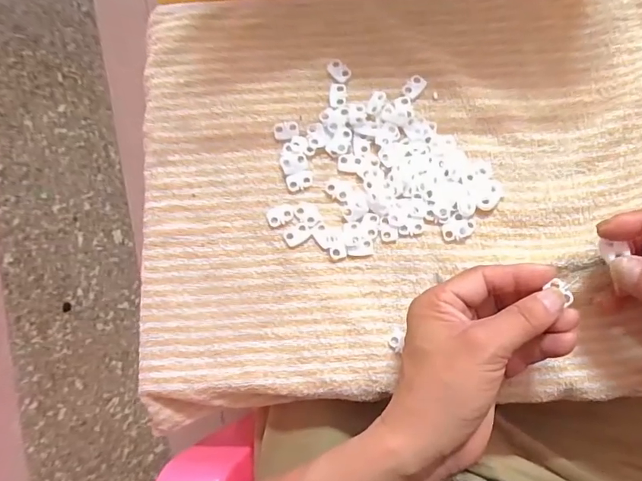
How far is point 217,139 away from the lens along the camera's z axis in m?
0.365

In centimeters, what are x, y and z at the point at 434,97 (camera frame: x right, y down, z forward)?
(8.6, -10.5, 33.8)

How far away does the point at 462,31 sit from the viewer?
0.345m

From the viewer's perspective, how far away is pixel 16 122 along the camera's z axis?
1.015 meters

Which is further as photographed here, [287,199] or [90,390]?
[90,390]

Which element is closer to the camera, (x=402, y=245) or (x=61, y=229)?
(x=402, y=245)

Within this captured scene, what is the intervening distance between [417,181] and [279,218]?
4.04 inches

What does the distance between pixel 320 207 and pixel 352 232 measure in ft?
0.099

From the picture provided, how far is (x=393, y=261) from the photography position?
1.054ft

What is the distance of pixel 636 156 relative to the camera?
0.305 m

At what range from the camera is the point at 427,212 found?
0.320 m

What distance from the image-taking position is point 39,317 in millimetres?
913

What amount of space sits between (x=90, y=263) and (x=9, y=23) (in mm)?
517

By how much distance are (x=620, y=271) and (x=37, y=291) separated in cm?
97.5

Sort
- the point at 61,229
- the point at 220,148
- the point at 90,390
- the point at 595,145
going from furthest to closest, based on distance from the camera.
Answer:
the point at 61,229
the point at 90,390
the point at 220,148
the point at 595,145

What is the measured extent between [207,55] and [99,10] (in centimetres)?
81.4

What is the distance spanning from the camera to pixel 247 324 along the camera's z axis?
1.086 ft

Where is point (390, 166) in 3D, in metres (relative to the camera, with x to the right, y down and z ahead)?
(0.052, -0.053, 0.331)

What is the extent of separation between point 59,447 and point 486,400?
86.0 cm

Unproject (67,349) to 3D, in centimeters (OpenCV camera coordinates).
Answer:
(-44.1, 19.8, 88.8)

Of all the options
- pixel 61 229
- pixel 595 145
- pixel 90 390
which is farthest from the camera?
pixel 61 229

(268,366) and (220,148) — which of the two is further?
(220,148)

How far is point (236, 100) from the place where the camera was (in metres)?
0.368
